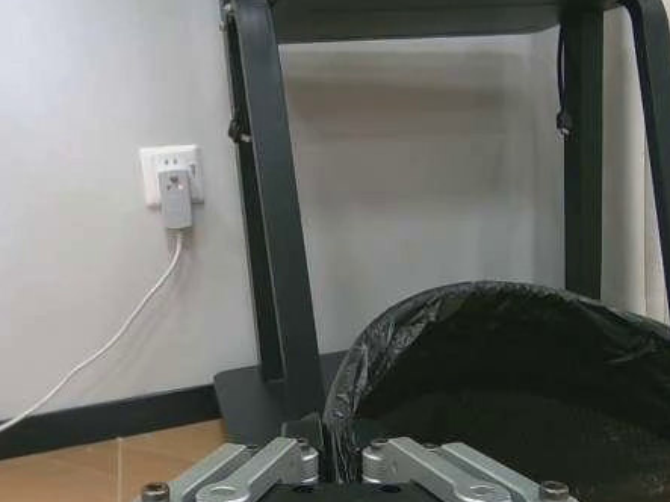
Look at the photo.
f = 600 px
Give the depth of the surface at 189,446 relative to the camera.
84.8 centimeters

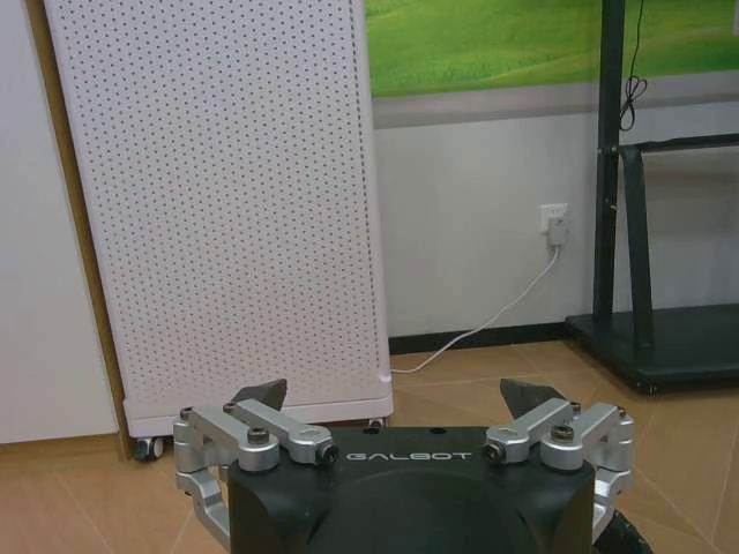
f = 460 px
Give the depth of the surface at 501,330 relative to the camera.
143.5 centimeters

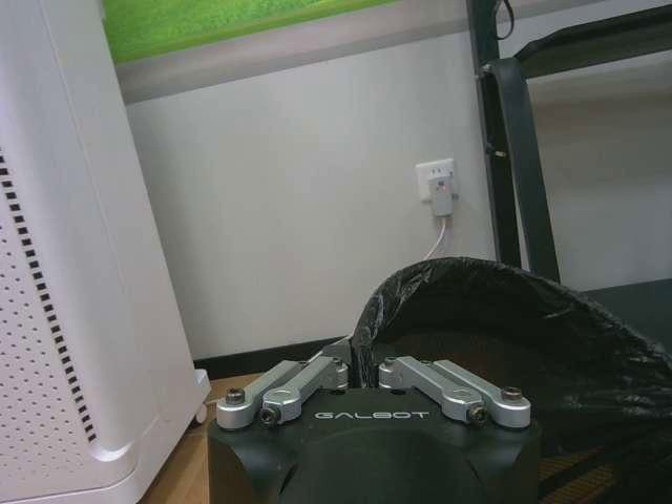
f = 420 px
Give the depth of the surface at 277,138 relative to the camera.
91.9 centimeters

